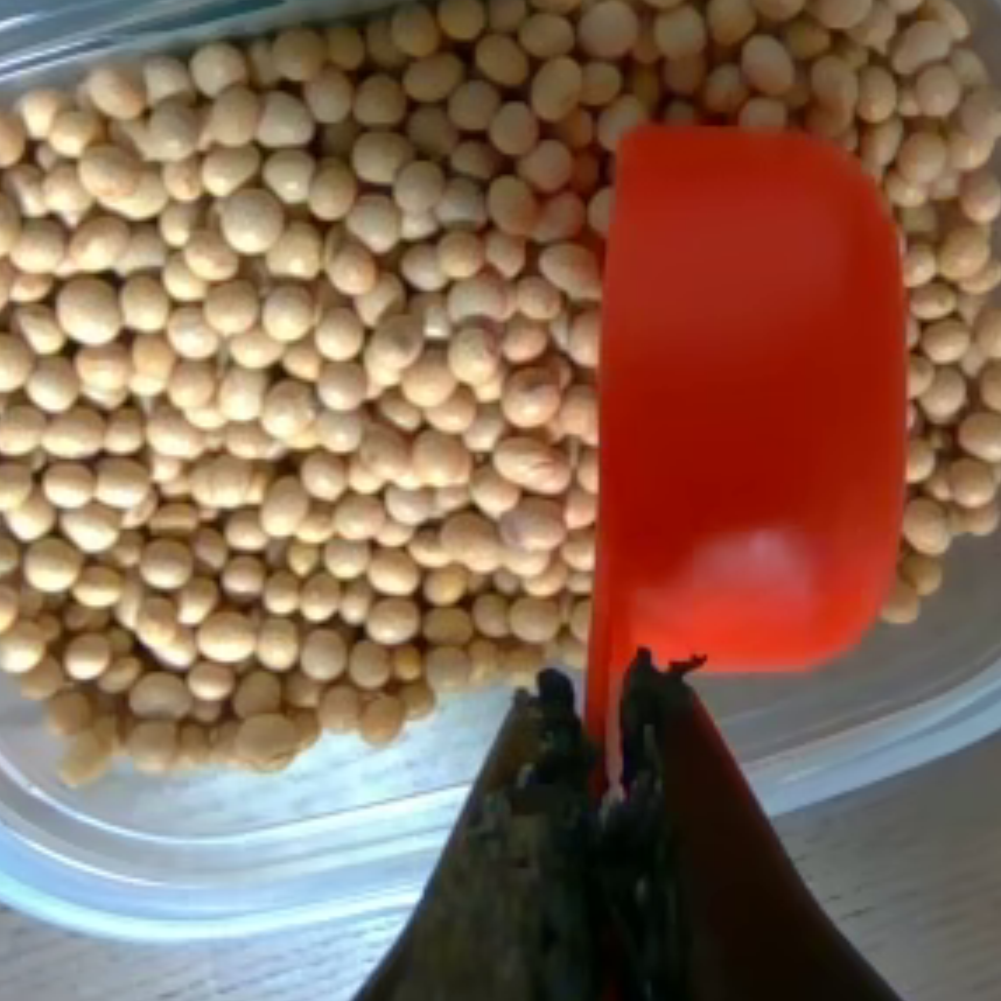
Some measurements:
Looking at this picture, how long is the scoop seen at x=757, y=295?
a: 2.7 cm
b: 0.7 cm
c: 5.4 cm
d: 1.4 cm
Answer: c
